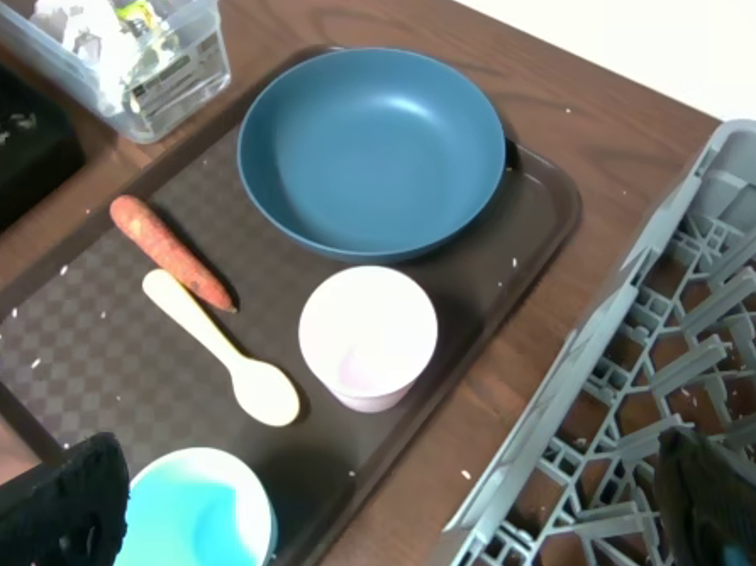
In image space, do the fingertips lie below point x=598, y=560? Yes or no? No.
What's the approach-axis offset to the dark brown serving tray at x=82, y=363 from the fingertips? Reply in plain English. For the fingertips to be even with the dark brown serving tray at x=82, y=363, the arm must advance 250 millimeters.
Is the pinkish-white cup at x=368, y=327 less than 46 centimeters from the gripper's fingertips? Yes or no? yes
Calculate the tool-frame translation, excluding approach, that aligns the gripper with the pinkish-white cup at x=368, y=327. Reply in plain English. The sideways and vertical offset from the gripper's axis to the pinkish-white cup at x=368, y=327 is 7 millimeters left and 82 millimeters down.
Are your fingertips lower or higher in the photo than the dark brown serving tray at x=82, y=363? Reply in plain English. In the photo, the fingertips appear lower than the dark brown serving tray at x=82, y=363.
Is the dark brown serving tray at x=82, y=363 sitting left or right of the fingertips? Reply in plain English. In the photo, the dark brown serving tray at x=82, y=363 is found to the left of the gripper.
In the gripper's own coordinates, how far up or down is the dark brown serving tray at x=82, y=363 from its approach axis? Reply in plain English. The up/down move of the end effector in its own frame that lines it up with the dark brown serving tray at x=82, y=363 is 143 millimeters down.
